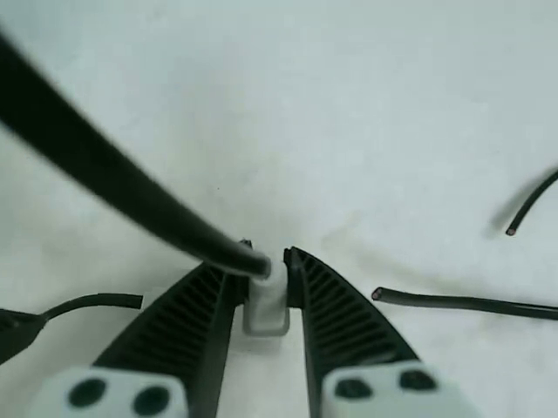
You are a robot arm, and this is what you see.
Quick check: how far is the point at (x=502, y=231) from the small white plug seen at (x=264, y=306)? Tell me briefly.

Around 106mm.

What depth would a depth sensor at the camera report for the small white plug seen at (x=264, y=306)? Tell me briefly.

Around 121mm.

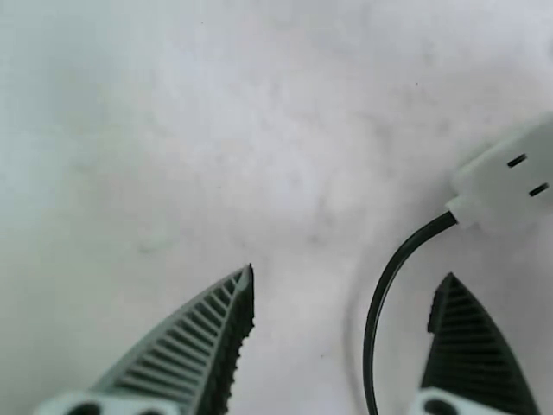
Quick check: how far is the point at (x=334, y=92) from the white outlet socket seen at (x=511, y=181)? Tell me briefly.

Around 70mm.

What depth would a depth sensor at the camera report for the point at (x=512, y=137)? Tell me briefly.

Around 139mm.

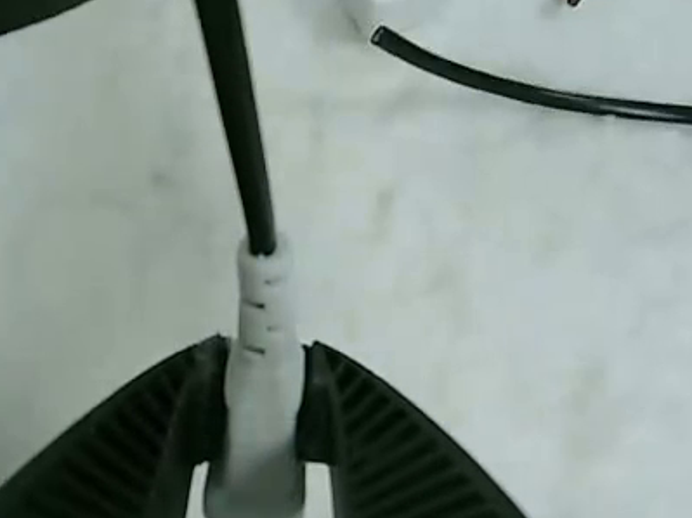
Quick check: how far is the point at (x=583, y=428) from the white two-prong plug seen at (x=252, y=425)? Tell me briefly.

Around 118mm.

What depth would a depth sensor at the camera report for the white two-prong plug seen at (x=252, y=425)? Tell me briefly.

Around 122mm.

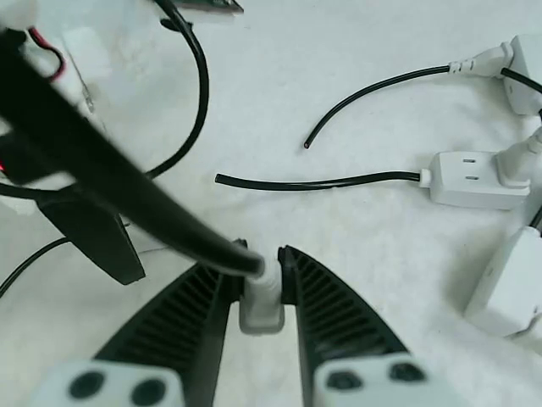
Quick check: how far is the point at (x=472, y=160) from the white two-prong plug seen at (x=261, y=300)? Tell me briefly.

Around 172mm.

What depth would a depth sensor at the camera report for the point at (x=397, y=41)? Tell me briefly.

Around 302mm.

